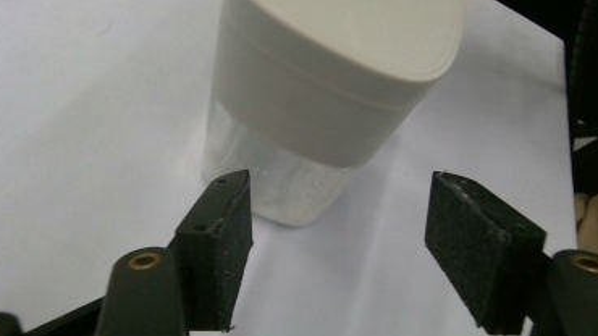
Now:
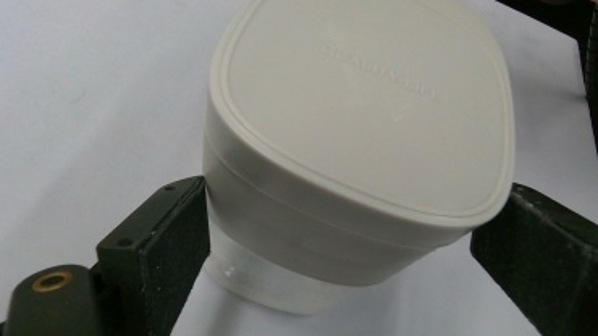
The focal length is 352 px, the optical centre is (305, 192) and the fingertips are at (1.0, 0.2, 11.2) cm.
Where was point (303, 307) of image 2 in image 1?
[297, 215]
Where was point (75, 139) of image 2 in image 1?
[100, 63]
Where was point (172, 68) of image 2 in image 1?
[190, 16]
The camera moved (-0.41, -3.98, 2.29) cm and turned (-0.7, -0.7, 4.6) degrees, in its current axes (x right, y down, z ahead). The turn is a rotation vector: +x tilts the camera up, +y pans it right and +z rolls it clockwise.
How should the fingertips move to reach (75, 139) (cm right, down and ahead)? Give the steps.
Match in image 1: (100, 63)
Lens distortion: small
Without the rotation = (100, 63) rotated by (0.7, 0.7, -4.6) degrees = (95, 76)
Parallax in y = 76 - 139 = -63 px
Pixels from centre = 76 - 192 = -116 px
Depth = (focal length * move down - pixels from centre * move ahead) / parallax = (352 * (-3.98) - (-116) * 2.29) / (-63) = (-1400.96 - (-265.64)) / (-63) = -1135.32 / (-63) = 18.0 cm
Right of the camera = (x - centre x) * depth / focal length = (75 - 305) * 18.0 / 352 = -11.8 cm
Down from the camera = (y - centre y) * depth / focal length = (139 - 192) * 18.0 / 352 = -2.7 cm
From the fingertips = (right, down, depth) - fingertips = (-11.8, -2.7, 18.0) - (1.0, 0.2, 11.2) = (-12.8, -2.9, 6.8) cm
Between the fingers? no
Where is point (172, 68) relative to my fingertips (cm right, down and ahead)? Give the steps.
Match in image 1: (190, 16)
Lens distortion: small
Without the rotation = (190, 16) rotated by (0.7, 0.7, -4.6) degrees = (180, 21)
Parallax in y = 21 - 68 = -47 px
Pixels from centre = 21 - 192 = -171 px
Depth = (focal length * move down - pixels from centre * move ahead) / parallax = (352 * (-3.98) - (-171) * 2.29) / (-47) = (-1400.96 - (-391.59)) / (-47) = -1009.37 / (-47) = 21.5 cm
Right of the camera = (x - centre x) * depth / focal length = (172 - 305) * 21.5 / 352 = -8.1 cm
Down from the camera = (y - centre y) * depth / focal length = (68 - 192) * 21.5 / 352 = -7.6 cm
From the fingertips = (right, down, depth) - fingertips = (-8.1, -7.6, 21.5) - (1.0, 0.2, 11.2) = (-9.1, -7.8, 10.3) cm
Between the fingers? no
